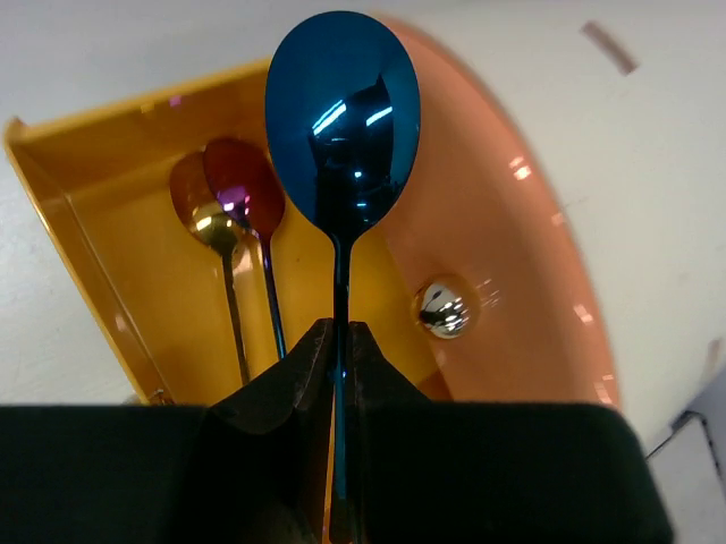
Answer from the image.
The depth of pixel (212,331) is 22cm.
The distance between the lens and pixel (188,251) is 22cm.
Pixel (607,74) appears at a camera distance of 13cm.
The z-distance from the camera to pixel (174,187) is 21cm.
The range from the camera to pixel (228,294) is 22cm.
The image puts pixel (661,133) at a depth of 13cm.
